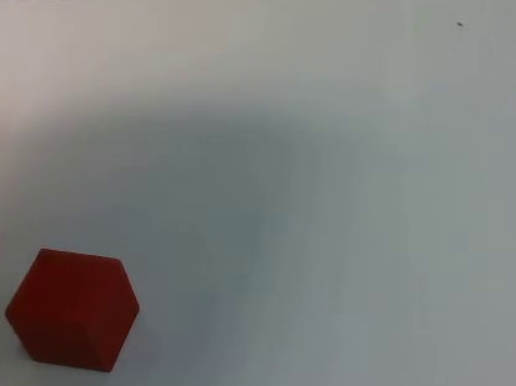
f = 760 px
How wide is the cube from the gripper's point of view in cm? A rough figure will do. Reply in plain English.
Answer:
7 centimetres wide.
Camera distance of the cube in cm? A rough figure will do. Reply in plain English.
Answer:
It's 42 centimetres away.
